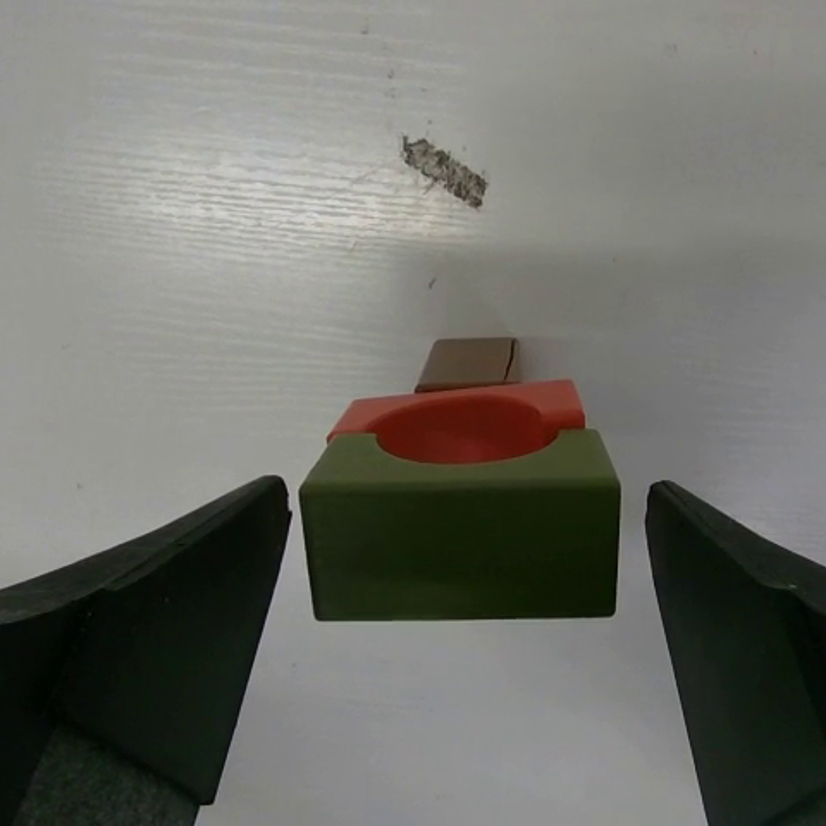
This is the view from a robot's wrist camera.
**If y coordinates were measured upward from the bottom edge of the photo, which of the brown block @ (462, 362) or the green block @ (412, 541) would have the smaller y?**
the green block

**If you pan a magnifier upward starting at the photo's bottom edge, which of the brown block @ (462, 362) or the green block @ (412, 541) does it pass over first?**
the green block

